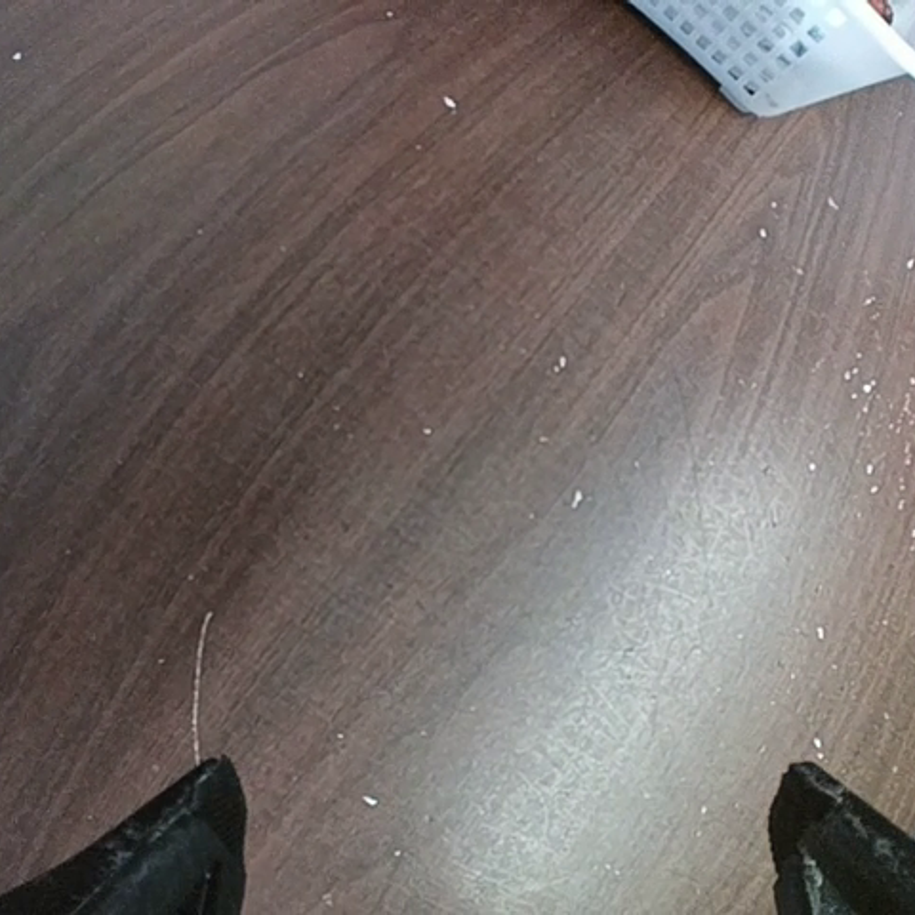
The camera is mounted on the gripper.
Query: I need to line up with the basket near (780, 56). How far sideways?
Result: right: 11.7 centimetres
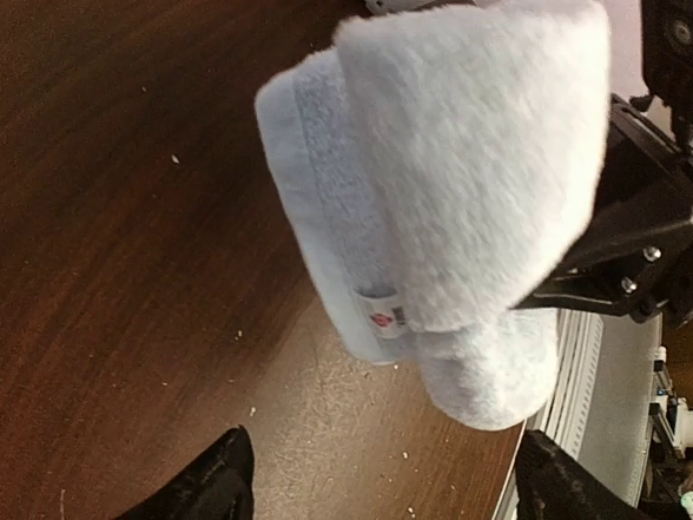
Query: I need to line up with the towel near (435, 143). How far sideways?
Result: right: 0.8 centimetres
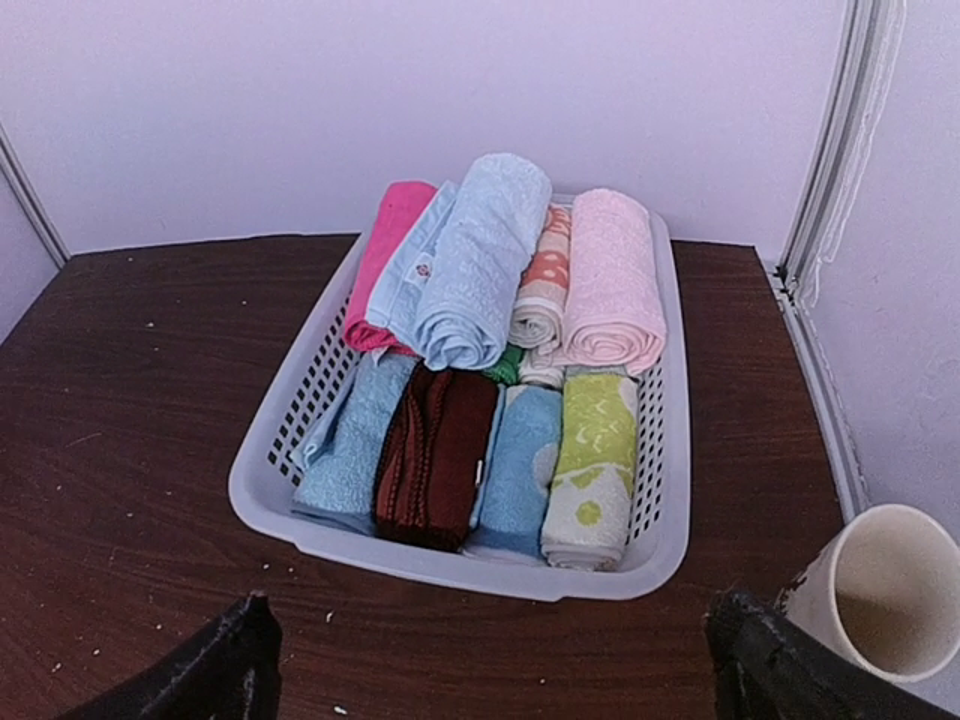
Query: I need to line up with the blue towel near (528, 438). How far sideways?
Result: right: 2.5 centimetres
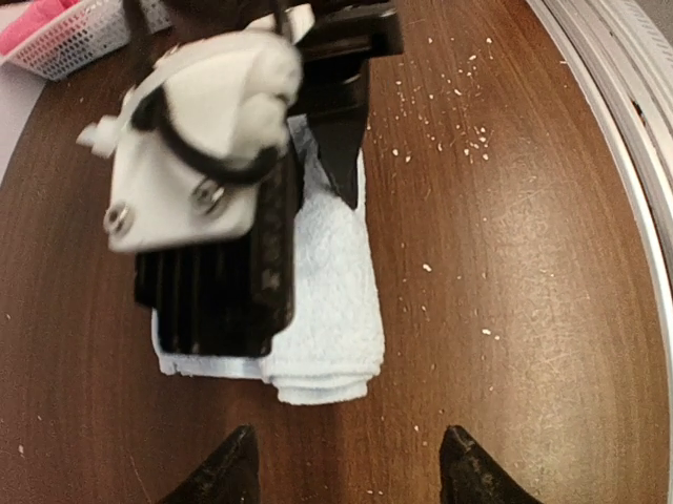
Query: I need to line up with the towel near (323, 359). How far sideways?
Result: left: 1.0 centimetres
